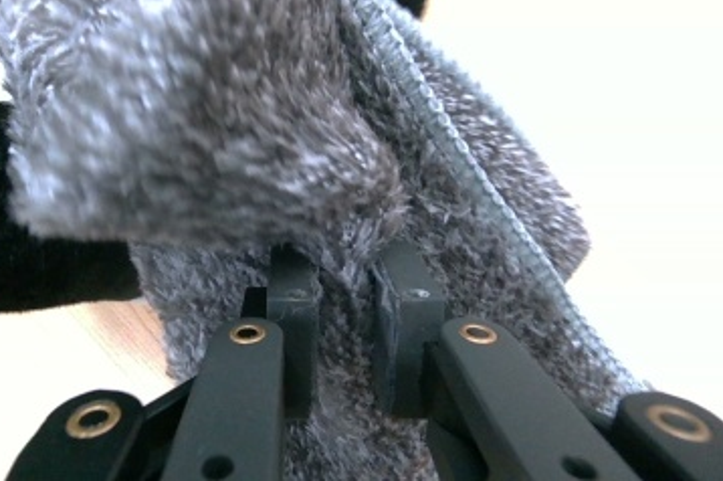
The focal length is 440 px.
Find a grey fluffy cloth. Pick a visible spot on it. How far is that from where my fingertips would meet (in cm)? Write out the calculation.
Where the fingertips would meet: at (334, 263), depth ≈ 11.2 cm
Grey fluffy cloth: at (257, 158), depth ≈ 7.8 cm
Ahead = object depth − fingertip depth = 7.8 − 11.2 = -3.4 cm
Right of the fingertips ≈ -1.6 cm
Down from the fingertips ≈ -2.1 cm
Straight-line distance = √(ahead² + right² + down²) = √((-3.4)² + (-1.6)² + (-2.1)²) = 4.3 cm
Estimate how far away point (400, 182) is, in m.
0.10
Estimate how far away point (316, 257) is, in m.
0.09
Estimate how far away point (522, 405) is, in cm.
5.5
